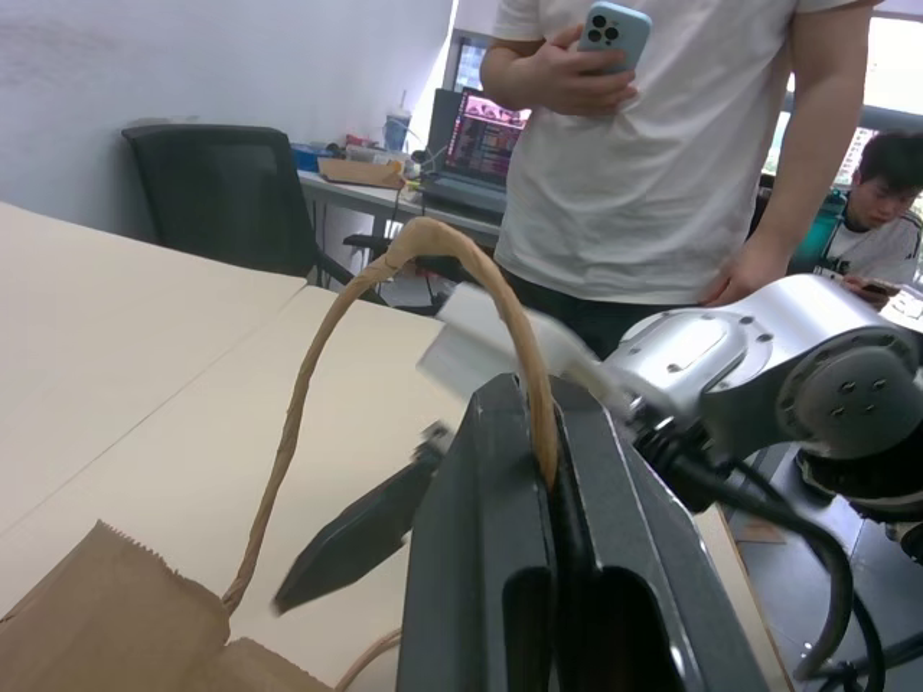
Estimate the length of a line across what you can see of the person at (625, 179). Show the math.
Actual span: about 45.8 cm
Edge pixels: (508, 179), (832, 179)
Apparent span = 832 - 508 = 324 px
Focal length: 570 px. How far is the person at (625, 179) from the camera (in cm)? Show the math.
Depth = focal length * actual span / apparent span = 570 * 45.8 / 324 = 80.6 cm
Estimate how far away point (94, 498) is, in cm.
35.8
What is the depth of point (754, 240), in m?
0.79
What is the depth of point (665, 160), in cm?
79.9
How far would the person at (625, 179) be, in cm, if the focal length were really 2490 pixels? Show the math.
Depth = focal length * actual span / apparent span = 2490 * 45.8 / 324 = 352.0 cm
